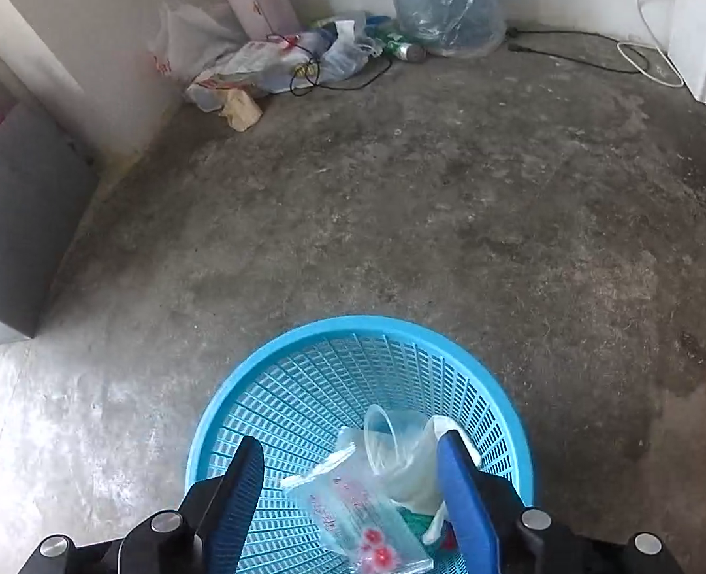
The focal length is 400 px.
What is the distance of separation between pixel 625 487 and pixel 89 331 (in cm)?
95.9

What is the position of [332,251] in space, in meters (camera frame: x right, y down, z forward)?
(-0.032, -0.055, 0.620)

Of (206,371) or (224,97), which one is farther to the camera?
(224,97)

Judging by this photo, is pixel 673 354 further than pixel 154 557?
Yes

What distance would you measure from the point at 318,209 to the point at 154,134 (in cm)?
76.9

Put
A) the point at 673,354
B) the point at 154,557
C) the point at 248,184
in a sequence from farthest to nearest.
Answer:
the point at 248,184 > the point at 673,354 > the point at 154,557

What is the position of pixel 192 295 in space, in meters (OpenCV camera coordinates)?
(-0.280, 0.010, 0.665)

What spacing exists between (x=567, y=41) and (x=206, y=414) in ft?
3.75

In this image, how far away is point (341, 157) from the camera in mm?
733

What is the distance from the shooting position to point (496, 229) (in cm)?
55.7

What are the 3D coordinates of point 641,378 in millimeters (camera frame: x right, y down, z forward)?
(355, 97, 391)

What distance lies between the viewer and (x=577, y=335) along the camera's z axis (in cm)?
44.4

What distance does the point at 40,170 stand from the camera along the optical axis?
2.766 ft

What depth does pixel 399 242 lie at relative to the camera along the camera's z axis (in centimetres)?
59.2

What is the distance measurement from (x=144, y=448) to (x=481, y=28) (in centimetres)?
112.0

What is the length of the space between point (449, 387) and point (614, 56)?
1012 millimetres

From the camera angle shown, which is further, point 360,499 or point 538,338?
point 538,338

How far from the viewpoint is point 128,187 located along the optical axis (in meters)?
0.96

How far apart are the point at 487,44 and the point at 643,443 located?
0.91 meters

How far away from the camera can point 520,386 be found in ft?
1.43

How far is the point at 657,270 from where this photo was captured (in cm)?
45.3

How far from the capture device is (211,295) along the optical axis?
65.0 cm

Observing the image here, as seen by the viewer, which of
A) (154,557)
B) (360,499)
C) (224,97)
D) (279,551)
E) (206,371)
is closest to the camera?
(154,557)
